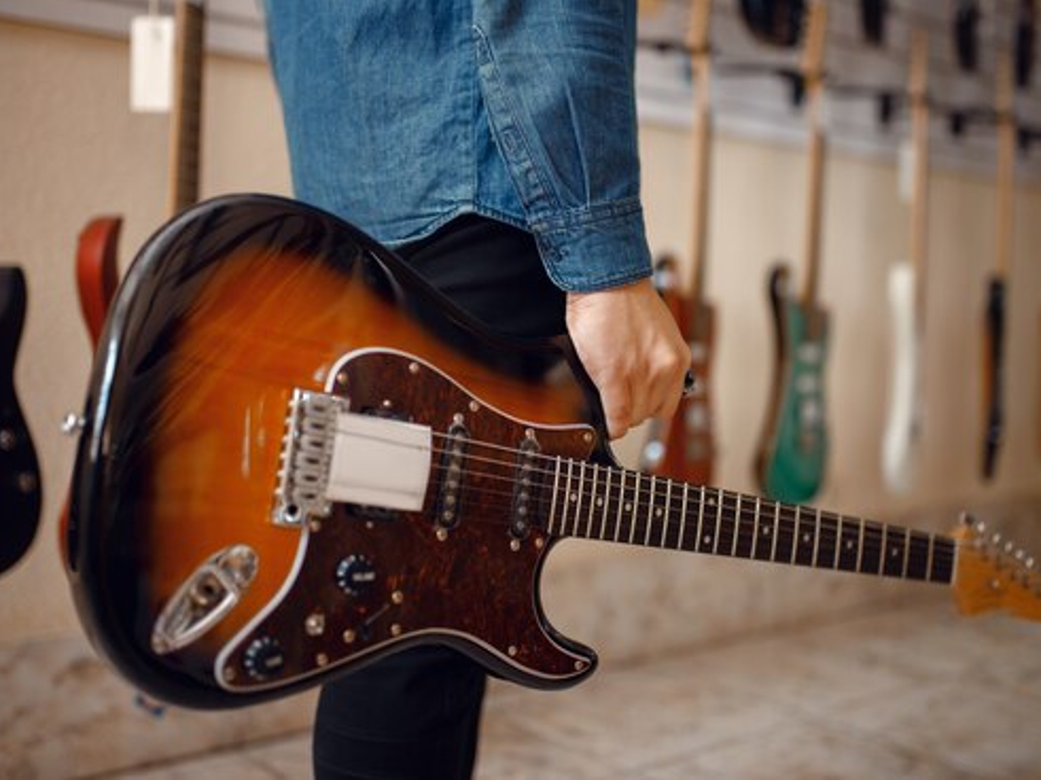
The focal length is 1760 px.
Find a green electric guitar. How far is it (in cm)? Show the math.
Position in the image: (800, 321)
Opposite edges: (791, 499), (821, 3)
Size in the image = √((821 - 791)² + (499 - 3)²) = 497 px
True size ≈ 79.8 cm
Depth = focal length · true size / size in the image = 1760 · 79.8 / 497 = 282.6 cm
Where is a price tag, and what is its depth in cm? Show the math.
Position in the image: (151, 64)
Opposite edges: (151, 111), (153, 15)
Size in the image = √((153 - 151)² + (111 - 15)²) = 96 px
True size ≈ 10.8 cm
Depth = focal length · true size / size in the image = 1760 · 10.8 / 96 = 198.0 cm
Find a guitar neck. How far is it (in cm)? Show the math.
Position in the image: (734, 526)
Opposite edges: (548, 497), (955, 560)
Size in the image = √((955 - 548)² + (560 - 497)²) = 412 px
True size ≈ 38.6 cm
Depth = focal length · true size / size in the image = 1760 · 38.6 / 412 = 164.9 cm
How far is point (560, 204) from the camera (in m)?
1.448
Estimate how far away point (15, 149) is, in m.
2.104
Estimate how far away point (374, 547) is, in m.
1.413
